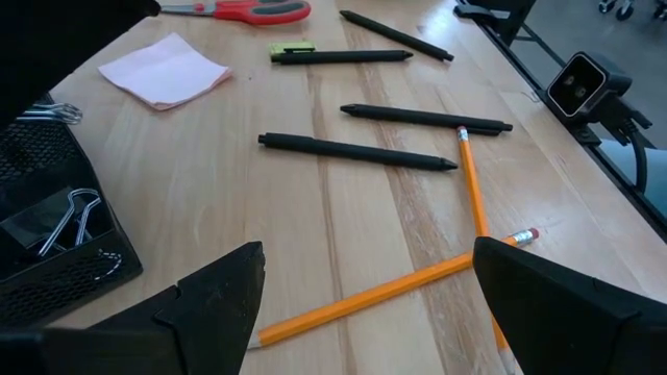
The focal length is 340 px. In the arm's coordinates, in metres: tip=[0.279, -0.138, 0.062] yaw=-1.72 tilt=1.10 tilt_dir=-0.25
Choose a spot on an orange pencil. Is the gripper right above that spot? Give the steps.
Orange pencil: at (318, 317)
Going straight down, the gripper lands at: (331, 329)
Error right in the picture ~ -0.007 m
Error up in the picture ~ 0.004 m
Picture right, in the arm's axes = (cos(yaw), sin(yaw)) = (cos(-1.72), sin(-1.72)) = (-0.149, -0.989)
Picture up, in the arm's axes = (-sin(yaw), cos(yaw)) = (0.989, -0.149)
Move = error right * picture right + error up * picture up = -0.007 * (-0.149, -0.989) + 0.004 * (0.989, -0.149) = (0.005, 0.006) m
Goal = tip + move = (0.279, -0.138) + (0.005, 0.006) = (0.284, -0.132) m
Distance to move = sqrt(0.005**2 + 0.006**2) = 0.008 m
Lined up (within 0.02 m)? 0.008 < 0.02, so yes
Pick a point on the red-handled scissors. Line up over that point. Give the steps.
Red-handled scissors: at (263, 15)
Going straight down, the gripper lands at: (331, 329)
Error right in the picture ~ -0.077 m
Error up in the picture ~ 0.311 m
Picture right, in the arm's axes = (cos(yaw), sin(yaw)) = (cos(-1.72), sin(-1.72)) = (-0.149, -0.989)
Picture up, in the arm's axes = (-sin(yaw), cos(yaw)) = (0.989, -0.149)
Move = error right * picture right + error up * picture up = -0.077 * (-0.149, -0.989) + 0.311 * (0.989, -0.149) = (0.319, 0.030) m
Goal = tip + move = (0.279, -0.138) + (0.319, 0.030) = (0.598, -0.108) m
Distance to move = sqrt(0.319**2 + 0.030**2) = 0.320 m
Lined up already (within 0.02 m)? 0.320 >= 0.02, so no
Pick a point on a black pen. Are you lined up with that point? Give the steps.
Black pen: at (290, 142)
Going straight down, the gripper lands at: (331, 329)
Error right in the picture ~ -0.032 m
Error up in the picture ~ 0.124 m
Picture right, in the arm's axes = (cos(yaw), sin(yaw)) = (cos(-1.72), sin(-1.72)) = (-0.149, -0.989)
Picture up, in the arm's axes = (-sin(yaw), cos(yaw)) = (0.989, -0.149)
Move = error right * picture right + error up * picture up = -0.032 * (-0.149, -0.989) + 0.124 * (0.989, -0.149) = (0.127, 0.013) m
Goal = tip + move = (0.279, -0.138) + (0.127, 0.013) = (0.406, -0.125) m
Distance to move = sqrt(0.127**2 + 0.013**2) = 0.128 m
Lined up (within 0.02 m)? 0.128 >= 0.02, so no
